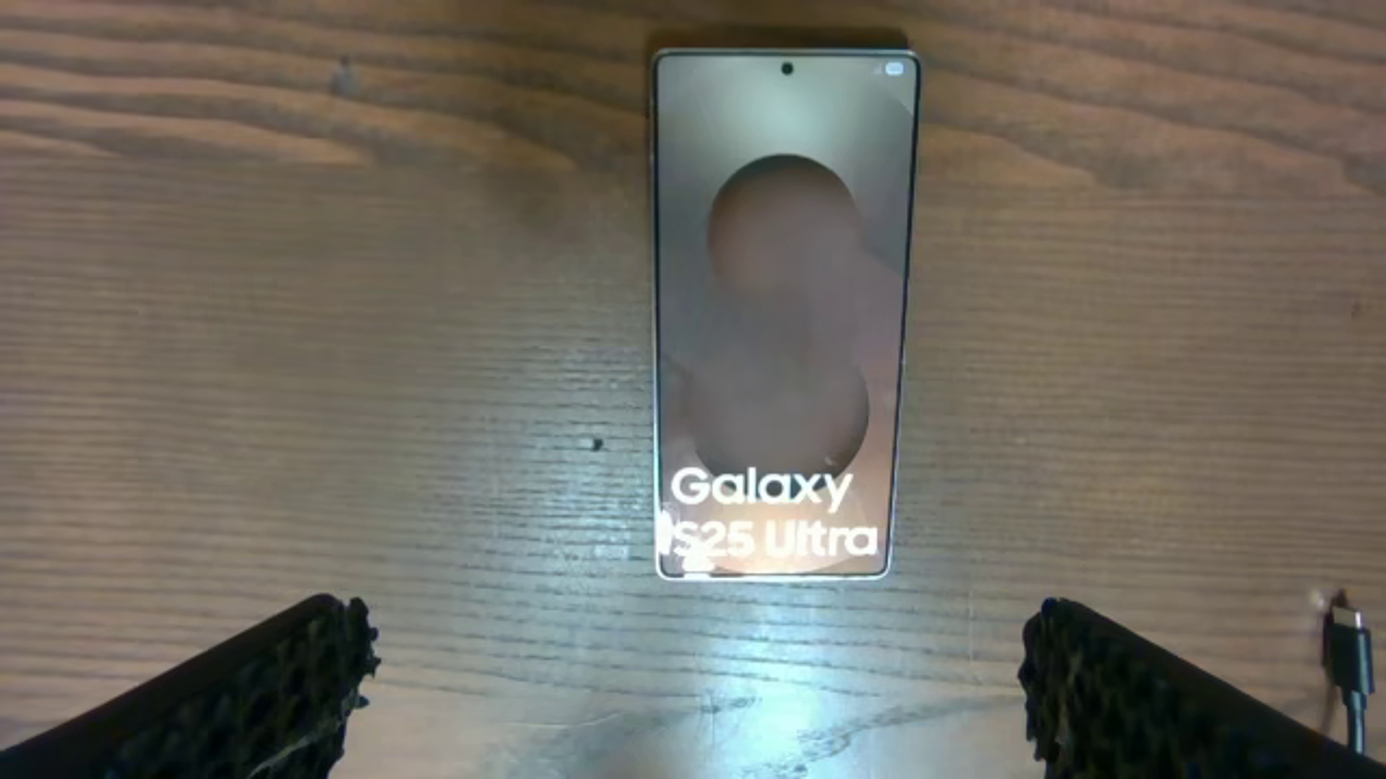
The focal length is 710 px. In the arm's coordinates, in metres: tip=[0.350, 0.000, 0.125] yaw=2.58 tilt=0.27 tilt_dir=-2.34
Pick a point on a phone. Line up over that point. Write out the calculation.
Phone: at (787, 122)
Going straight down, the gripper lands at: (673, 421)
Error right in the picture ≈ 0.032 m
Error up in the picture ≈ 0.088 m
Picture right, in the arm's axes = (cos(yaw), sin(yaw)) = (cos(2.58), sin(2.58)) = (-0.846, 0.533)
Picture up, in the arm's axes = (-sin(yaw), cos(yaw)) = (-0.533, -0.846)
Move = error right · picture right + error up · picture up = 0.032 · (-0.846, 0.533) + 0.088 · (-0.533, -0.846) = (-0.074, -0.057) m
Target = tip + move = (0.350, 0.000) + (-0.074, -0.057) = (0.276, -0.057) m
Length of the move = √((-0.074)² + (-0.057)²) = 0.093 m
Lined up before the move (within 0.02 m)? 0.093 ≥ 0.02, so no
